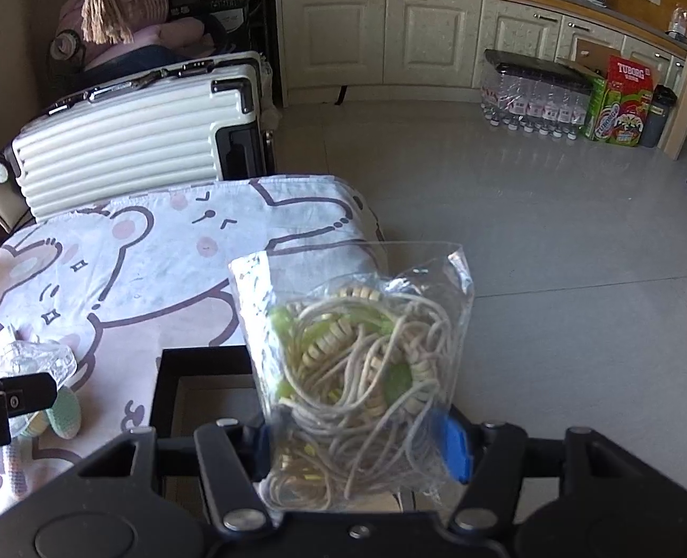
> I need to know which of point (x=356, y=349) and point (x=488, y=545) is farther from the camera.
The farther one is point (x=356, y=349).
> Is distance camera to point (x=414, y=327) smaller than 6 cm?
no
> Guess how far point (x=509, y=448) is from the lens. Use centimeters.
I'd estimate 7.6 cm.
